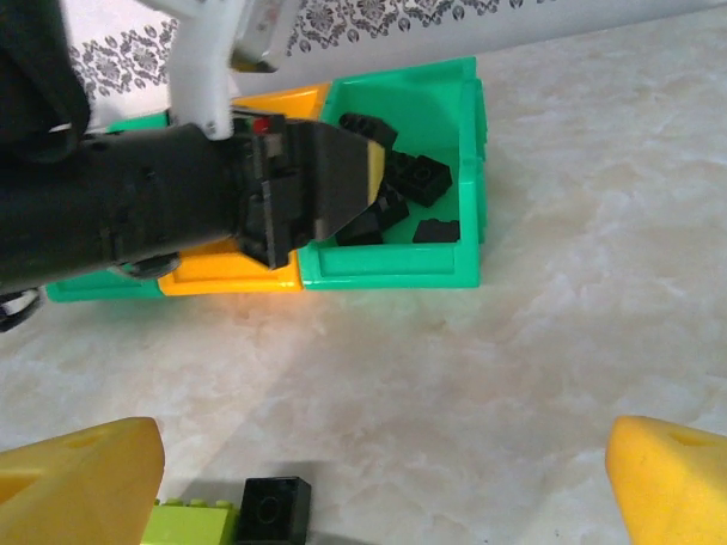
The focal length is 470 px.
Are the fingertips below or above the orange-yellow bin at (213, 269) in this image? below
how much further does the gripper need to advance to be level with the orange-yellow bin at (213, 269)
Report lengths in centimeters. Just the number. 24.1
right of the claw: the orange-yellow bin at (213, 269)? no
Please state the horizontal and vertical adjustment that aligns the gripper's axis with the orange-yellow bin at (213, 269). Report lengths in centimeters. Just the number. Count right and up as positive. [-12.4, -8.2]
